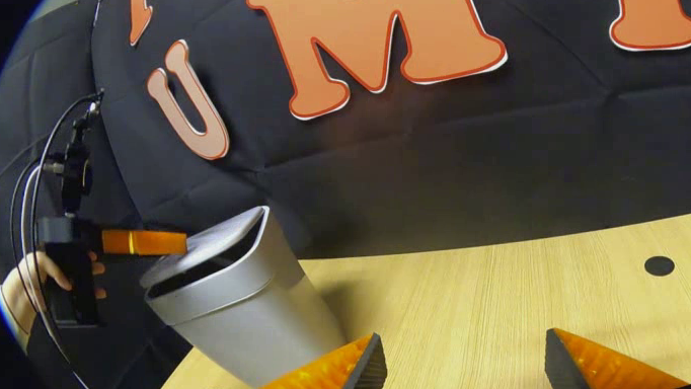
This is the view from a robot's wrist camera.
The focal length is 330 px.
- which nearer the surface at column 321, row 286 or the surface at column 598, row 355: the surface at column 598, row 355
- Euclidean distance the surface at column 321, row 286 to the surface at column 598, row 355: 76.1 centimeters
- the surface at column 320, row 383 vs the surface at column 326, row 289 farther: the surface at column 326, row 289
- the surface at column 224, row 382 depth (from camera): 62.9 centimeters
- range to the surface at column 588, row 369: 7.8 centimeters
